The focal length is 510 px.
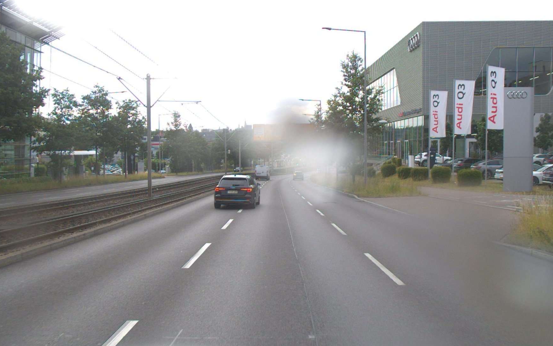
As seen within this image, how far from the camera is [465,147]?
73684 millimetres

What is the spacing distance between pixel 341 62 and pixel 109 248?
35.4 metres

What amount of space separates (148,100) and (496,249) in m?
26.5

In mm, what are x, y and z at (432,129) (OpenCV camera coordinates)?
(14108, -3778, 46209)

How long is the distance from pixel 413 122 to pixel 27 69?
5546 centimetres

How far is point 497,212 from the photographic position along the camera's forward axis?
1735 centimetres

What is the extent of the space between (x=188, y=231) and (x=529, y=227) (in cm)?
831

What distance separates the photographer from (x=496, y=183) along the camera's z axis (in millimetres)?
36332

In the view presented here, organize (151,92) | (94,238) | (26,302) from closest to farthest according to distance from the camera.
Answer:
1. (26,302)
2. (94,238)
3. (151,92)

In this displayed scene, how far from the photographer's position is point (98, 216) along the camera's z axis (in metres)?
19.6

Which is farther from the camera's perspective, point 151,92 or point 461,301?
point 151,92

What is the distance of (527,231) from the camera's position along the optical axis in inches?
450

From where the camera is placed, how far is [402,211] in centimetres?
2057

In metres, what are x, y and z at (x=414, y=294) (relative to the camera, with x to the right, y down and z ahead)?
(1.76, 1.48, 6.54)

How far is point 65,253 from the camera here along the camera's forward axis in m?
9.79

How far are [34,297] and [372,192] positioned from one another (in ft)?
91.1

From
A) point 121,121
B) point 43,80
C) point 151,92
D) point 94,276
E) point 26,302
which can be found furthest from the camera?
point 121,121

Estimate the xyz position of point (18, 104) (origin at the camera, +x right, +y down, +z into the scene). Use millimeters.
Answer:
(-20431, -5178, 40965)

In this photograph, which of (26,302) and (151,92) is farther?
(151,92)

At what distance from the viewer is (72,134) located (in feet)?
172

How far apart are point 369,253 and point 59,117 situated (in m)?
49.4

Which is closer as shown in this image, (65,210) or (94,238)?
(94,238)

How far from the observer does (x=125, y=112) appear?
76.7 m
